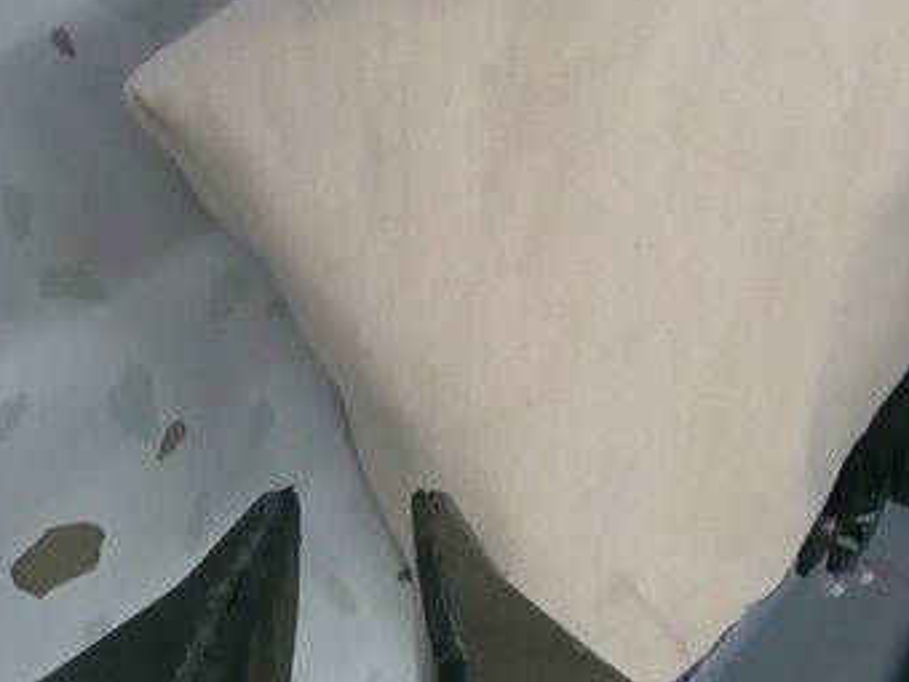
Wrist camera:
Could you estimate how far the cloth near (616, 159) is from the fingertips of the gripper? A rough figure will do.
8 centimeters
